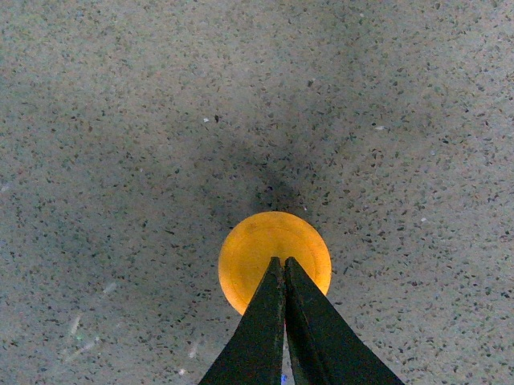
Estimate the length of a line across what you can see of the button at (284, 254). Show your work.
Physical span ~ 3.6 cm
Edge pixels: (217, 271), (326, 245)
Span in the image = sqrt((326 - 217)**2 + (271 - 245)**2) = 112 px
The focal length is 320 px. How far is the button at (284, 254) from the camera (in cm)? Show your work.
Depth = focal length * physical span / span in the image = 320 * 3.6 / 112 = 10.3 cm
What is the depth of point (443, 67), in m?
0.163
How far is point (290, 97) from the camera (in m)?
0.171
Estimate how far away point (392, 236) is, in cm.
15.9
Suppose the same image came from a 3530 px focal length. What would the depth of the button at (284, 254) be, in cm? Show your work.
Depth = focal length * physical span / span in the image = 3530 * 3.6 / 112 = 113.5 cm
